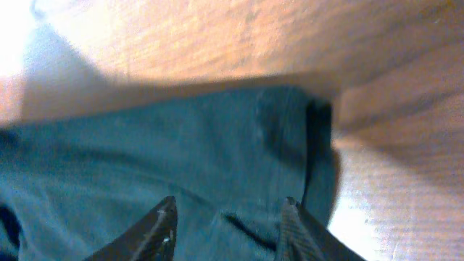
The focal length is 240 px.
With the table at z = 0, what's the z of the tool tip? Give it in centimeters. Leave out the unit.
7.5
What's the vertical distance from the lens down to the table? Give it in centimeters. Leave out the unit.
15.7
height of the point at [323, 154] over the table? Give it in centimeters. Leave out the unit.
0.0
